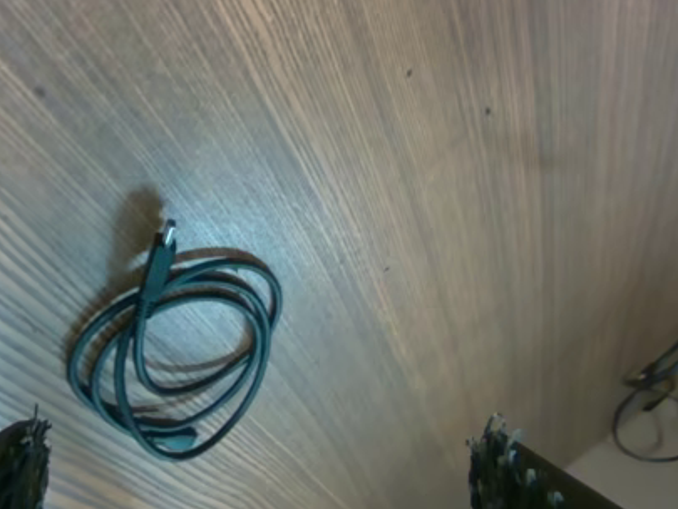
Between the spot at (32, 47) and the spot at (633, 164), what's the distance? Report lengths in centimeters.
Approximately 45.1 cm.
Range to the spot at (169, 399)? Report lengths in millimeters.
339 mm.
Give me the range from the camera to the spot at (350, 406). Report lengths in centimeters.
46.2 cm or so.
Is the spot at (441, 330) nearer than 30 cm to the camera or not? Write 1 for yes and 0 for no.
0
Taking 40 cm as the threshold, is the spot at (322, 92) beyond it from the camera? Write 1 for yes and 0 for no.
0
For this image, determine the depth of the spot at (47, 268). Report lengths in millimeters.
Roughly 243 mm.
